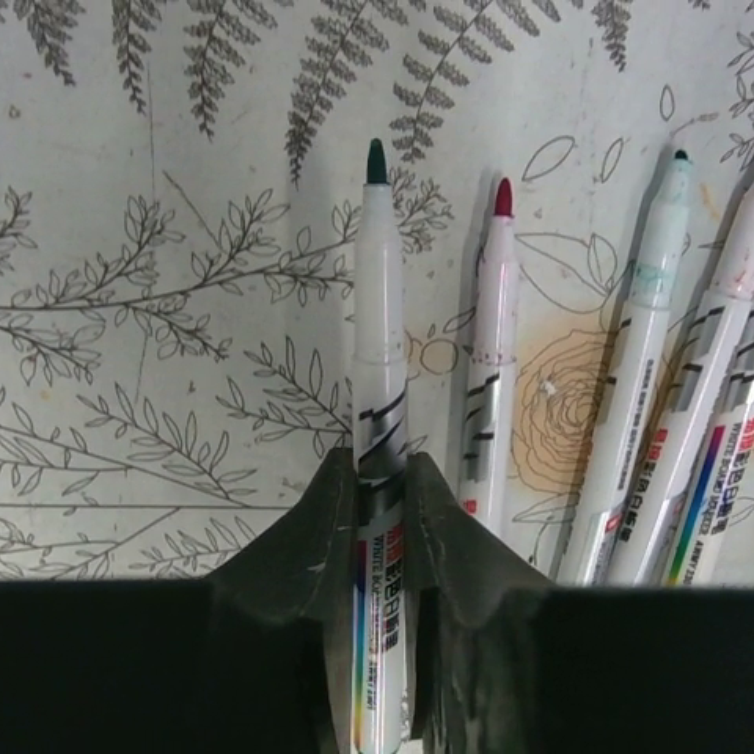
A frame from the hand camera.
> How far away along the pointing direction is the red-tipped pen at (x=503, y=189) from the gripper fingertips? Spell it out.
Three centimetres
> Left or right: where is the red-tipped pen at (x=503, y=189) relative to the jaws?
Right
